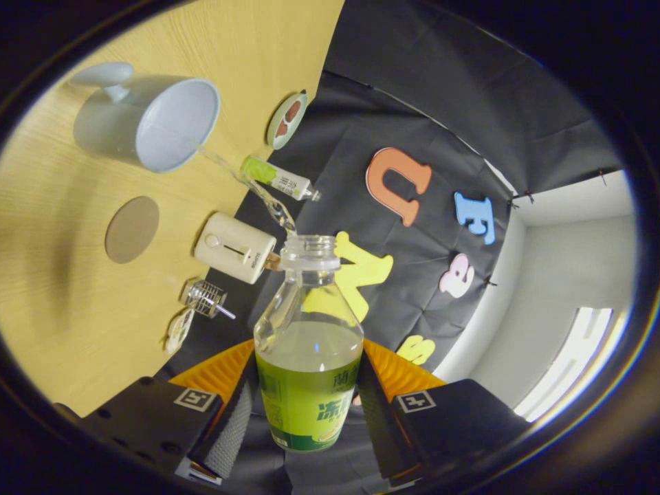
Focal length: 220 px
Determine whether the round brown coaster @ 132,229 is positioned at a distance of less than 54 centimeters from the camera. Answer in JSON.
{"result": true}

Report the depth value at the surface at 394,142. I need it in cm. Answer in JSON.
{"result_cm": 76.9}

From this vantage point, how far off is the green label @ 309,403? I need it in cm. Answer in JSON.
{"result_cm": 9.0}

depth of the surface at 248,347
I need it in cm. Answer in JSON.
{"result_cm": 11.6}

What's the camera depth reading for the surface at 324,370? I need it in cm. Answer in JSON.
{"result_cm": 9.1}

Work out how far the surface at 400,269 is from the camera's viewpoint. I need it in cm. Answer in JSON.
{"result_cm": 87.5}

